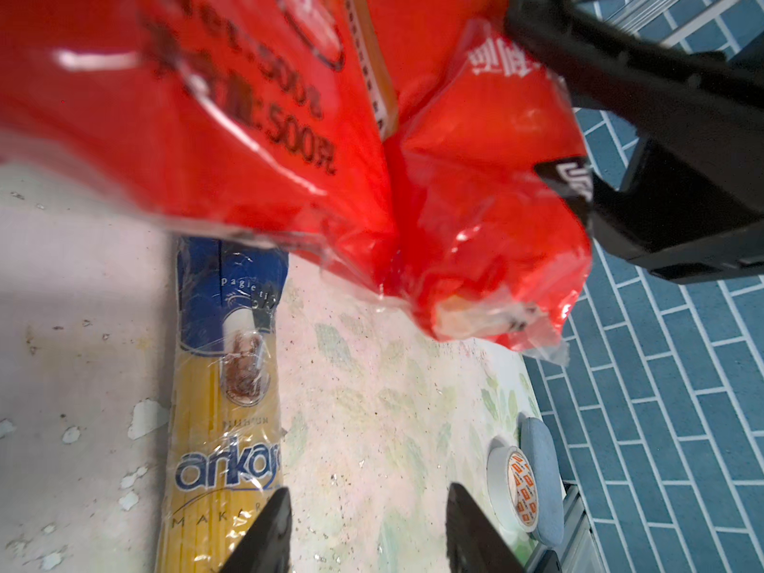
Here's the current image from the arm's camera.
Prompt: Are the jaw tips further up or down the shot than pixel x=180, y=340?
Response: Down

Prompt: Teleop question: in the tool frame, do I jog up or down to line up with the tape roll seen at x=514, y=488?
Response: Down

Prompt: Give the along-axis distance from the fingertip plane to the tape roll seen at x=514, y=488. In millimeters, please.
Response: 205 mm

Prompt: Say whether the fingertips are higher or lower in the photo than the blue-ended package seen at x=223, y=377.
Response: Lower

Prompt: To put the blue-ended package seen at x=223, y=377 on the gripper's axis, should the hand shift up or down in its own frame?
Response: Down

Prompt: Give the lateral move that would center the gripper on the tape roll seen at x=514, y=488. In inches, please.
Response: Right by 7.3 in

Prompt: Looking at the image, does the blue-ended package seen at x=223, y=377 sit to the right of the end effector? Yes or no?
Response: No

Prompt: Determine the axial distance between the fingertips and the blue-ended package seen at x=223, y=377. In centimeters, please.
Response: 8.5 cm

